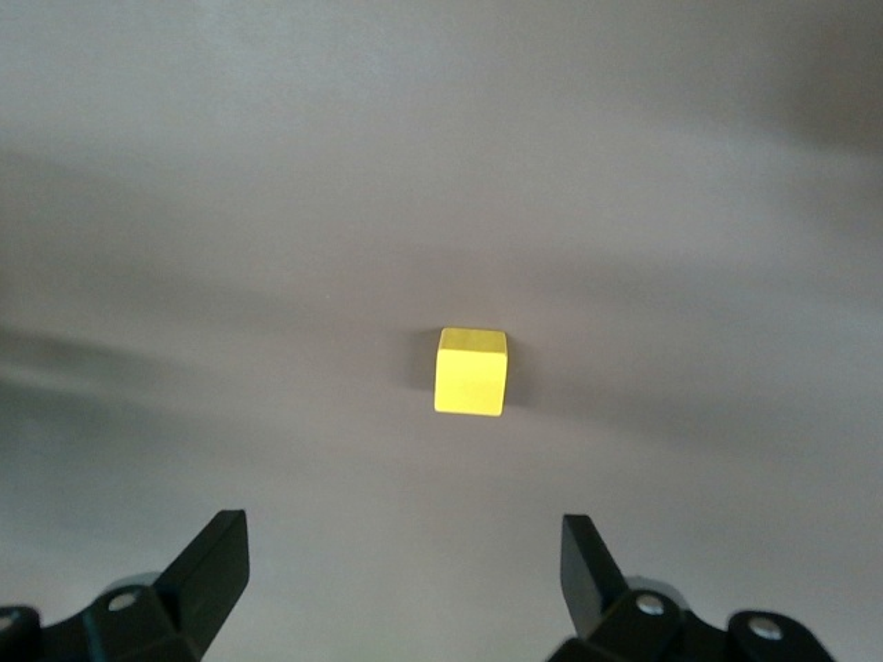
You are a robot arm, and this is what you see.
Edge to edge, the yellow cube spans 5 cm.
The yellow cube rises 5 cm from the tabletop.
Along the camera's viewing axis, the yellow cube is 37 cm out.
